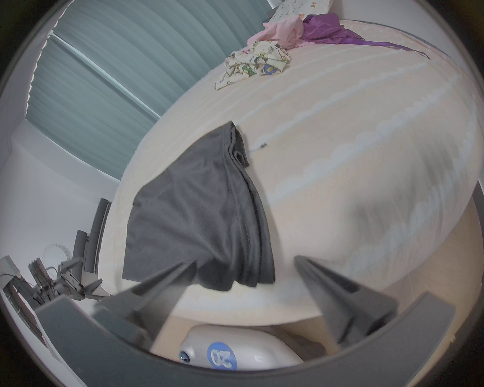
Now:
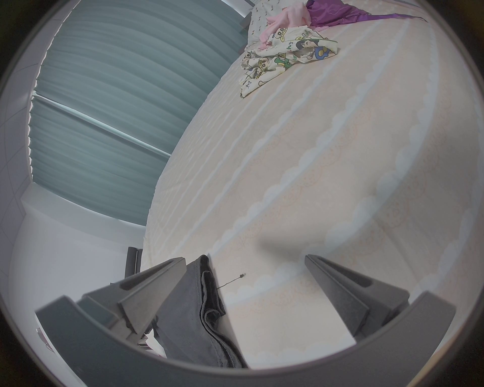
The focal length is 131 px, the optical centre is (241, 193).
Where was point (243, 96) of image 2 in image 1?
[216, 89]
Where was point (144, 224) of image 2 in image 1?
[120, 178]
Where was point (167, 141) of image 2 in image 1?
[161, 104]
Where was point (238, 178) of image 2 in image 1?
[181, 149]
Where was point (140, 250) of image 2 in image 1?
[110, 203]
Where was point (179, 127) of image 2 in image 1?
[176, 94]
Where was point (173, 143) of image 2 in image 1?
[165, 107]
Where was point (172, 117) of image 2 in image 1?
[172, 82]
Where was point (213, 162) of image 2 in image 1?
[178, 135]
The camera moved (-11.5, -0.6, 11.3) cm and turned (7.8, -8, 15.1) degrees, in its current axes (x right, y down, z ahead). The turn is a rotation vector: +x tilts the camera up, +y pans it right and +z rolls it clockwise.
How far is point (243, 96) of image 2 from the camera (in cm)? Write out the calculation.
Same point in image 1: (216, 89)
Lens distortion: too large to triangulate
Depth by eye ~ 30.2 cm
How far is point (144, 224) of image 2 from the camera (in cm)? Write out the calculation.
Same point in image 1: (120, 178)
Lens distortion: too large to triangulate
Depth by eye ~ 203.5 cm
